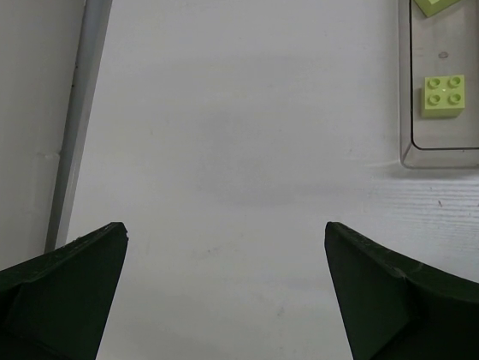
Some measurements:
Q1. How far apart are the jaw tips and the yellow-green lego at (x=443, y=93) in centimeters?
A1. 26.4 cm

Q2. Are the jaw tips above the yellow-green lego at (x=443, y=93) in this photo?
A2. no

